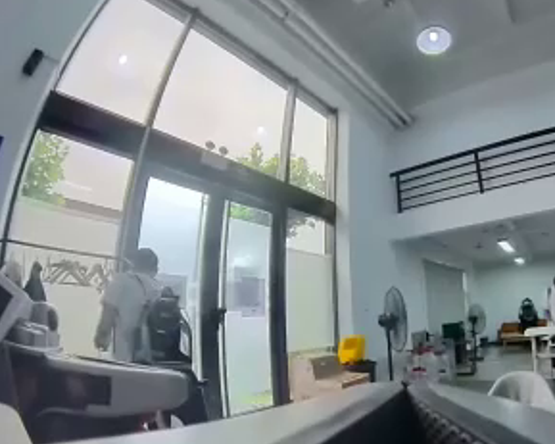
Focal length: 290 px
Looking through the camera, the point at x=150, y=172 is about 111.4 inches away.
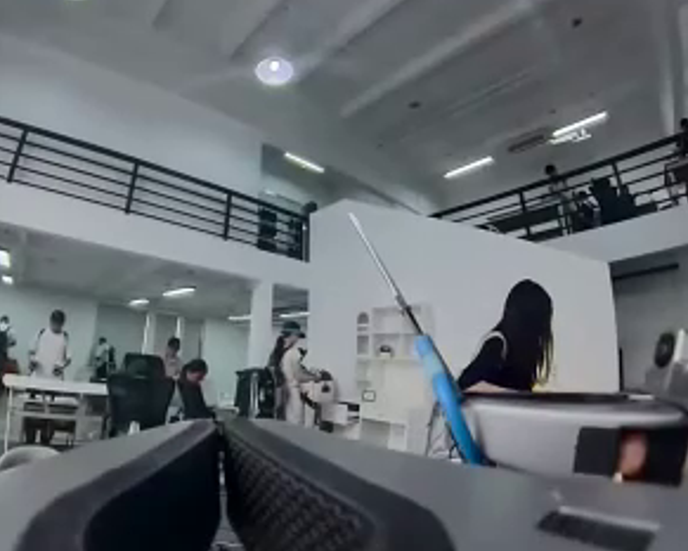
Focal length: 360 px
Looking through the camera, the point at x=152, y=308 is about 245.9 inches away.
